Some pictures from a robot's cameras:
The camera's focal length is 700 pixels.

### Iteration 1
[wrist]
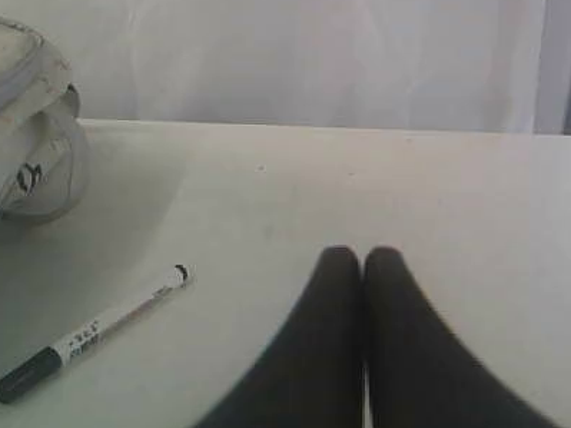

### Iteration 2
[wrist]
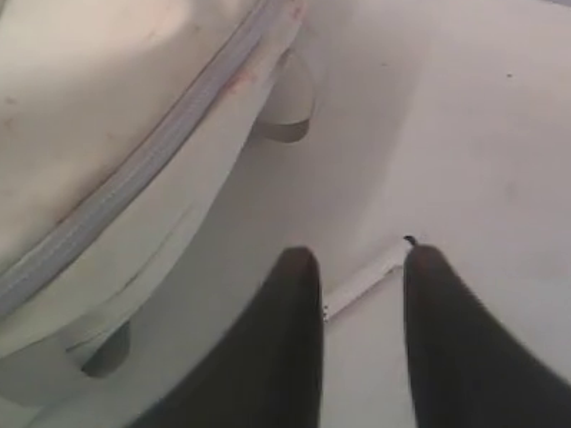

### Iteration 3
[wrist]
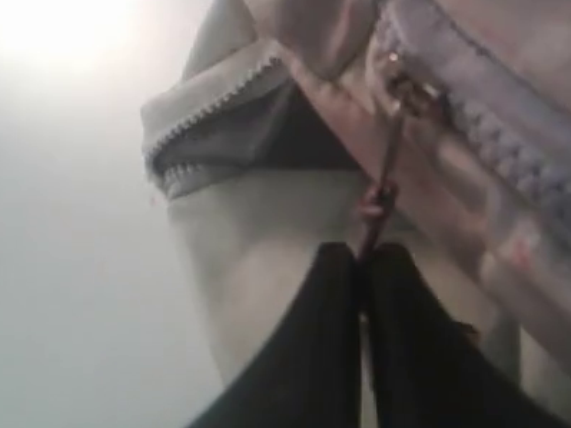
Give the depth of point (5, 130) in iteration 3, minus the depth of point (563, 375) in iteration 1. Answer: -11.5 cm
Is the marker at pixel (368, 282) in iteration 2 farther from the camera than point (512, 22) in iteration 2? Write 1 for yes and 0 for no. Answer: 0
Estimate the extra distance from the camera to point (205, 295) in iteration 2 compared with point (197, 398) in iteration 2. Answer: 36.0 cm
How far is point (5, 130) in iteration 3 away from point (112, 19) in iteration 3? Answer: 6.6 cm
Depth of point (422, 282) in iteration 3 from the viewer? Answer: 10.4 cm
